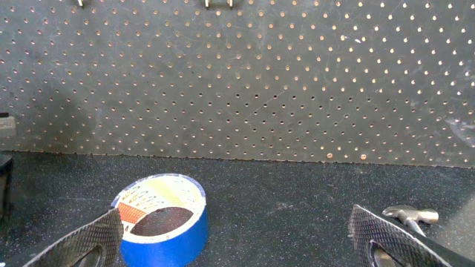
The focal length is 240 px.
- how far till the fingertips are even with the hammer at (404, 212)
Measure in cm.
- 13.7 centimeters.
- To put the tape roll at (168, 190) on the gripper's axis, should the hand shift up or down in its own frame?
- Down.
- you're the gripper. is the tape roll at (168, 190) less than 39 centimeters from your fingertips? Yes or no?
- Yes.
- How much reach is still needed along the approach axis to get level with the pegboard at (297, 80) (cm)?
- 24.8 centimeters.
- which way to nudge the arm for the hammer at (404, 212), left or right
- Right.
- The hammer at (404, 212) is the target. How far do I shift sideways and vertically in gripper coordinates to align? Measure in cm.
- 19.5 centimeters right, 13.9 centimeters down.
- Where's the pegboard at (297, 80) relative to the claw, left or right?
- Right.
